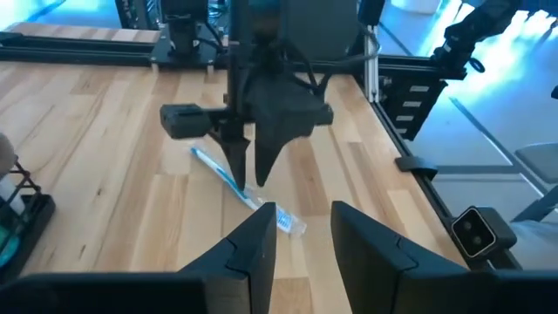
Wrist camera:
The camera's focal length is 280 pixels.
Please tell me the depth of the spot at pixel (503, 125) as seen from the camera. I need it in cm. 213.4 cm
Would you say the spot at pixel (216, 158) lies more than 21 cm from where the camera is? Yes
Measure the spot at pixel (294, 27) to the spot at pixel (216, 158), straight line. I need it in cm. 24.9 cm
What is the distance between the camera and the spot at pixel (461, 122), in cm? 210.7 cm
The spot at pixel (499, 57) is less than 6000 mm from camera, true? Yes
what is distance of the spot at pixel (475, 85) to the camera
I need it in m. 2.588 m
